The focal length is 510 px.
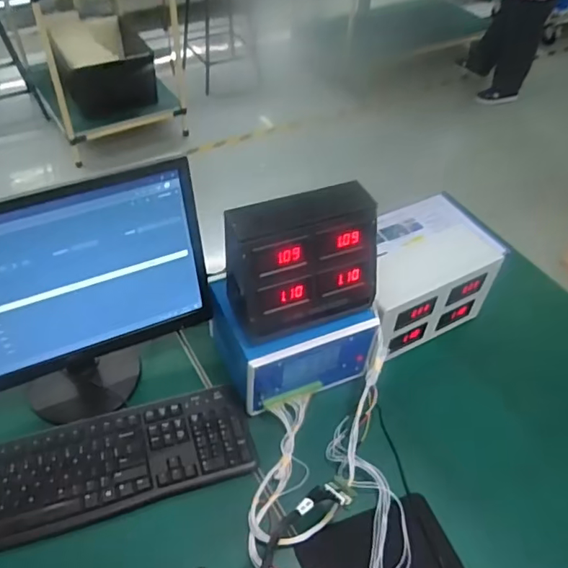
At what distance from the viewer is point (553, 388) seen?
77.9 cm

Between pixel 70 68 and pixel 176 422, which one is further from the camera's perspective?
pixel 70 68

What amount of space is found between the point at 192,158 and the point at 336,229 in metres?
1.998

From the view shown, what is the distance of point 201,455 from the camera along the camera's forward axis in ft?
2.362

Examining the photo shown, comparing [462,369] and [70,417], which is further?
[462,369]

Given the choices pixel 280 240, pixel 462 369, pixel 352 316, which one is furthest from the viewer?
pixel 462 369

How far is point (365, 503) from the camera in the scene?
70.3 centimetres

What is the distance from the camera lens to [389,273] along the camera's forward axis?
929 millimetres

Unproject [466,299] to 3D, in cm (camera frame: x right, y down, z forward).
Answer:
(30.9, 2.8, 88.9)

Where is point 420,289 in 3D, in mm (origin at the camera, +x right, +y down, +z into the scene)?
(217, 10, 833)

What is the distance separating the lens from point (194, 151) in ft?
8.345

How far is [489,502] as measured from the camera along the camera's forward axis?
0.788 m

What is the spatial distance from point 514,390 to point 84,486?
0.665m

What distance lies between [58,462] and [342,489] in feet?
1.304

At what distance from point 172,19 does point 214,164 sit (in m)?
0.625

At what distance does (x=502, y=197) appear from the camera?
2270 millimetres

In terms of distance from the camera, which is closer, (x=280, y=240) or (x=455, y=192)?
(x=280, y=240)

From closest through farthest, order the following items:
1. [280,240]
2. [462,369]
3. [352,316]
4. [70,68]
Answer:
[280,240], [352,316], [462,369], [70,68]

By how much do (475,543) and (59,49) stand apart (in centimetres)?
246.9

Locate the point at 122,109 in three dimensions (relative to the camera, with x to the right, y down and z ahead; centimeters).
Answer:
(-76.0, -80.9, 246.2)

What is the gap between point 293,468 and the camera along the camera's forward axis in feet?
2.385

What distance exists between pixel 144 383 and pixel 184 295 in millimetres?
164

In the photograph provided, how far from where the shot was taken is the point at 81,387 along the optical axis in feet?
2.664
